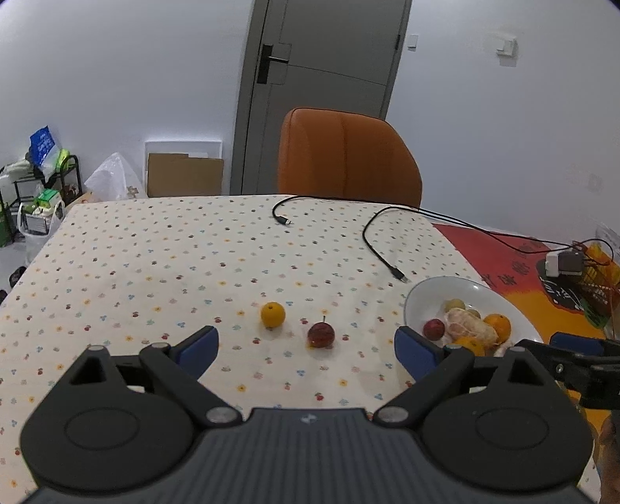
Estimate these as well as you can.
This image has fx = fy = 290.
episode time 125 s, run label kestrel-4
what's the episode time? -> 125 s
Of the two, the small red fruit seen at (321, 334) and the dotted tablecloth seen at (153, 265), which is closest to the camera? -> The small red fruit is closer.
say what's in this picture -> A black gripper reaches over a table with a patterned cloth, some small round fruits, a white dish of fruit and black cables, with a chair and a door behind.
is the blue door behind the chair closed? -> The door is closed, but it's grey, not blue.
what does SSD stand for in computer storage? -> solid-state drive
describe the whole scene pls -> It's an indoor room with a table under a light patterned cloth, and a black gripper with blue pads in the foreground. A yellow-orange fruit and a dark red one sit on the cloth, with a white dish of more fruit to the right and black cables at the far side. Behind the table are a brown-orange chair, a grey door, white walls and some bags and a cardboard box on the left.
